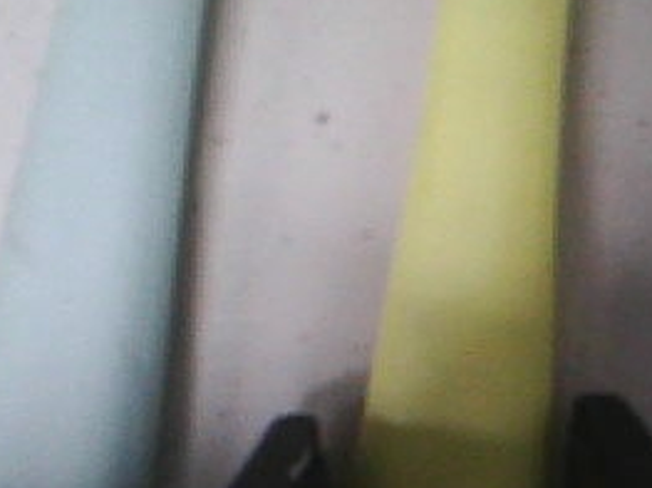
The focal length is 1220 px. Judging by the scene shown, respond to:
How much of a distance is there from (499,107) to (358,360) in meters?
0.032

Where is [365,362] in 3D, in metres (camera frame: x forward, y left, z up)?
(0.126, -0.004, -0.012)

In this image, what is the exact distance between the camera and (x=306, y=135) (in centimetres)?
12.4

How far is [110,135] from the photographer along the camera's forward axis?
0.124m

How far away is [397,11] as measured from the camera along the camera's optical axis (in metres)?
0.121

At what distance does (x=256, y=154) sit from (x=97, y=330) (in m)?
0.024

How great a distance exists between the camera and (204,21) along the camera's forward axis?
124mm

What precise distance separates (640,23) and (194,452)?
0.063 m

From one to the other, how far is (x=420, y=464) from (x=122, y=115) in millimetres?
46

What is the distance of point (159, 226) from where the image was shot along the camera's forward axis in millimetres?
125

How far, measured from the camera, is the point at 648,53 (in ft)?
0.390

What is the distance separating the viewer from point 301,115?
0.124 metres

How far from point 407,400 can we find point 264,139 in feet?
0.104

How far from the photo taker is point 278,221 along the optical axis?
125mm

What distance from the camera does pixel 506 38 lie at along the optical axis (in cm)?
10.8

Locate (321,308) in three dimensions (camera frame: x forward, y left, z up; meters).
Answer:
(0.126, 0.000, -0.007)

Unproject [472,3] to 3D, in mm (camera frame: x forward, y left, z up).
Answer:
(110, -13, 22)

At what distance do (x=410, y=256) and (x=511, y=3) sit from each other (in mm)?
25
